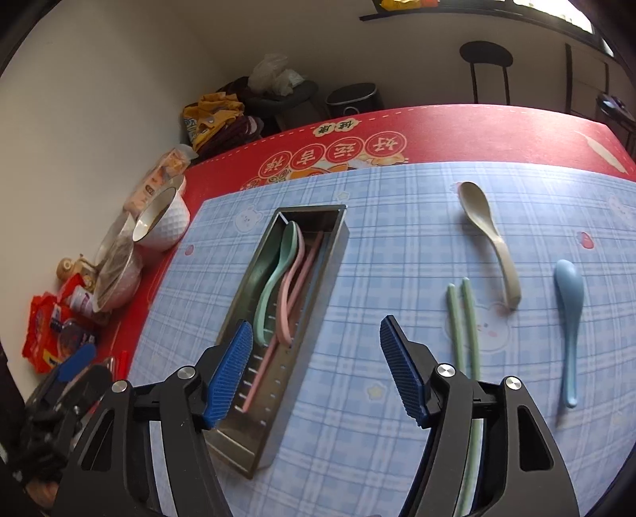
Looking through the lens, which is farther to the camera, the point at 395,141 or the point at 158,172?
the point at 158,172

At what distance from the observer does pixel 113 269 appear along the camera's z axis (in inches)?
15.73

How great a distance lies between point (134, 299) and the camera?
0.43 metres

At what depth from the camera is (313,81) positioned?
0.92m

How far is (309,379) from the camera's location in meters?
0.21

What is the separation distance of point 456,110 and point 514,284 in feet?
1.21

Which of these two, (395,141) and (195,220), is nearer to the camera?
(395,141)

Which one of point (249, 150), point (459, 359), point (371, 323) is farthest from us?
point (249, 150)

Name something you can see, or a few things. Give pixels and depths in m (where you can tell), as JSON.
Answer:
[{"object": "mint-green spoon", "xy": [287, 251], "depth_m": 0.278}, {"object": "pink spoon", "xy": [283, 305], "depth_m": 0.245}, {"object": "light blue spoon", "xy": [569, 318]}, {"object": "long stainless-steel utensil tray", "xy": [254, 449]}, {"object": "pale green chopsticks", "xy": [472, 323], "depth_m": 0.175}, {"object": "beige spoon", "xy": [496, 237], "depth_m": 0.189}]

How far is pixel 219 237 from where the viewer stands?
0.40 metres

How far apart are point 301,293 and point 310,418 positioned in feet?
0.44

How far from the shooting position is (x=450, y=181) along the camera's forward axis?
26.7 cm

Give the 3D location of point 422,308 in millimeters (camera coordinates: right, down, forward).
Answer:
(100, 40, 208)

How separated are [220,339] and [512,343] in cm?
27.9

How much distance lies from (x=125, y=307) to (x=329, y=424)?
1.700 feet

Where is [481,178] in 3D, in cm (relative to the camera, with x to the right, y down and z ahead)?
(21.6, -11.1, 24.9)

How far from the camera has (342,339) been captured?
224 mm

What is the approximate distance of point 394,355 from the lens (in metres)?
0.09
